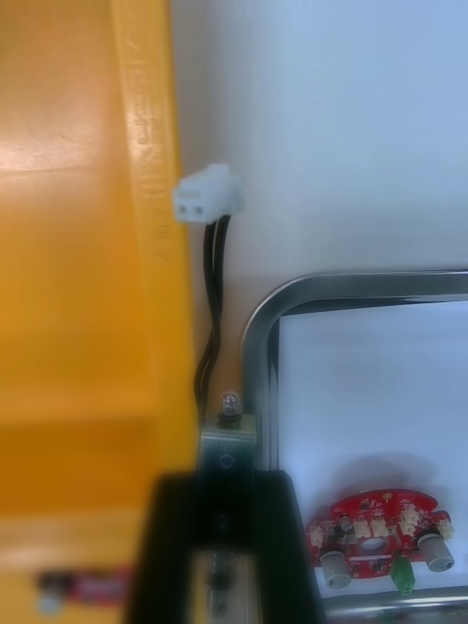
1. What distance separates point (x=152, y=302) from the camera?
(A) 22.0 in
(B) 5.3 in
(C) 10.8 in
(B)
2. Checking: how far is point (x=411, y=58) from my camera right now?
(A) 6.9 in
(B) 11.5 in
(A)
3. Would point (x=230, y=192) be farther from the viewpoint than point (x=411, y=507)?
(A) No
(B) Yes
(A)
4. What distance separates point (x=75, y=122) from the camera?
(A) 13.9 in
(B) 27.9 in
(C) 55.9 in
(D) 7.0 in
(D)
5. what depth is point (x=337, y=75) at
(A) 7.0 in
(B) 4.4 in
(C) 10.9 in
(A)
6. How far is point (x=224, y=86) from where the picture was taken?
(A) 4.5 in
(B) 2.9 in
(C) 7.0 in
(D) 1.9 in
(C)
